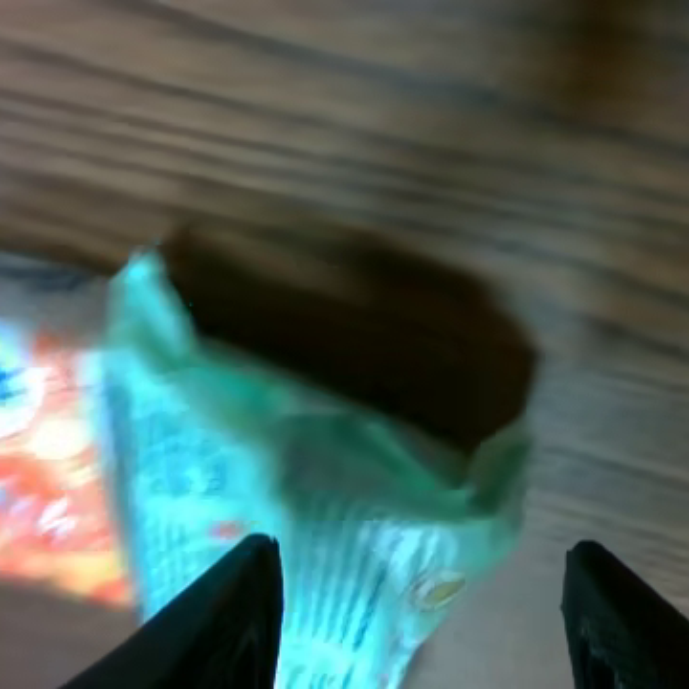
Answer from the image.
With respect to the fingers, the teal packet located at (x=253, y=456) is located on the left.
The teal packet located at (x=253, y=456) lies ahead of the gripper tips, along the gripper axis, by 10 mm.
